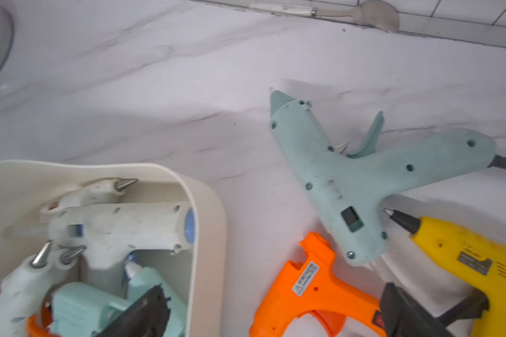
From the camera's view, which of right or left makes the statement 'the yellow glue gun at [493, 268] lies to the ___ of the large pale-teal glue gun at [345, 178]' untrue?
left
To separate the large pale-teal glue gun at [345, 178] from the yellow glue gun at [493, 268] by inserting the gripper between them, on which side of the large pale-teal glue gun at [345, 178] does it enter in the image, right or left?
right
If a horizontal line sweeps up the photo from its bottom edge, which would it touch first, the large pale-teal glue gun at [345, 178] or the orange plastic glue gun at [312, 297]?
the orange plastic glue gun
